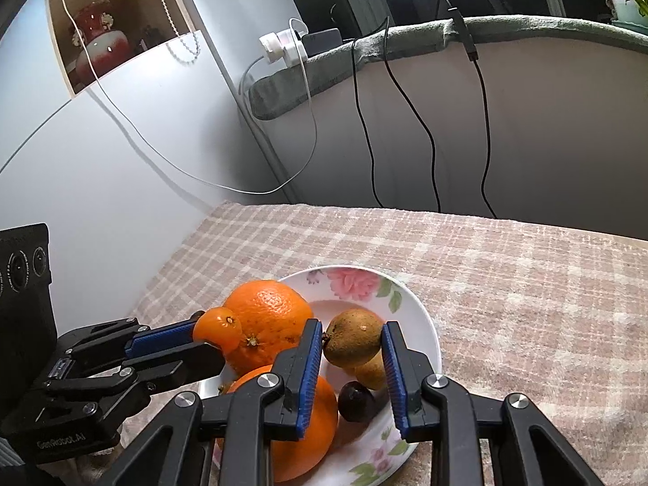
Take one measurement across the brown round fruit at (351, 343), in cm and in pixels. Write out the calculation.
True size: about 2.8 cm
Endpoints: (349, 367), (355, 308)
Size in the image = sqrt((355 - 349)^2 + (367 - 308)^2) = 59 px
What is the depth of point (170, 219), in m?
0.455
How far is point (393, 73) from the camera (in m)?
0.301
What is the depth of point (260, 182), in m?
0.610
